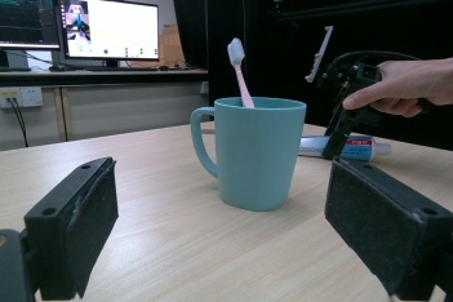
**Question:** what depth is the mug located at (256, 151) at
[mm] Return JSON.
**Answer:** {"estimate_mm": 249}

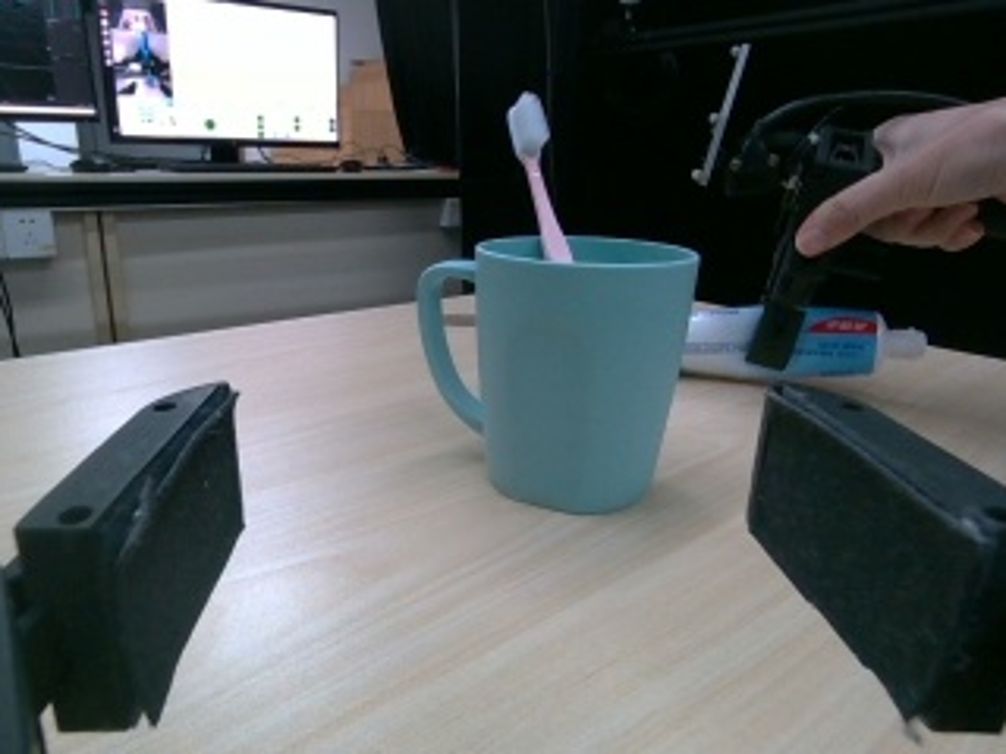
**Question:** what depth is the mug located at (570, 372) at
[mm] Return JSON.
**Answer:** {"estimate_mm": 250}

